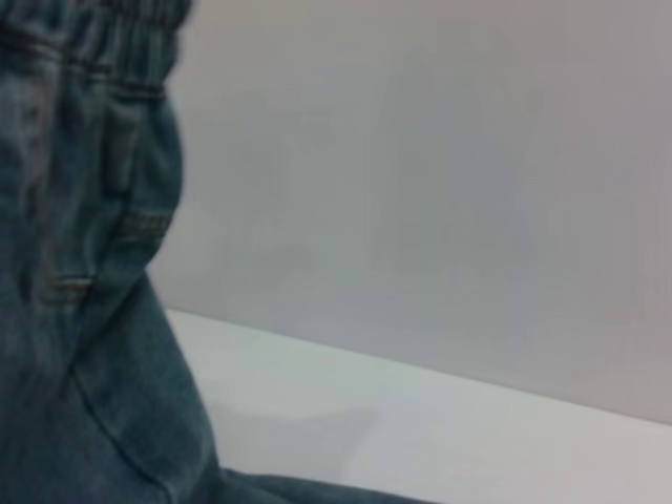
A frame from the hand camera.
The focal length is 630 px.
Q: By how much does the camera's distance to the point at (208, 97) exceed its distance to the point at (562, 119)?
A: Approximately 9.8 centimeters.
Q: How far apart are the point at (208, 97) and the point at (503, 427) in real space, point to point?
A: Approximately 26.9 centimeters.
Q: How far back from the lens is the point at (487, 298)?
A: Approximately 36.5 centimeters.
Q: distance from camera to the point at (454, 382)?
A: Approximately 38.9 centimeters.
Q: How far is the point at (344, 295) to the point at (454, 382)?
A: Approximately 8.7 centimeters.
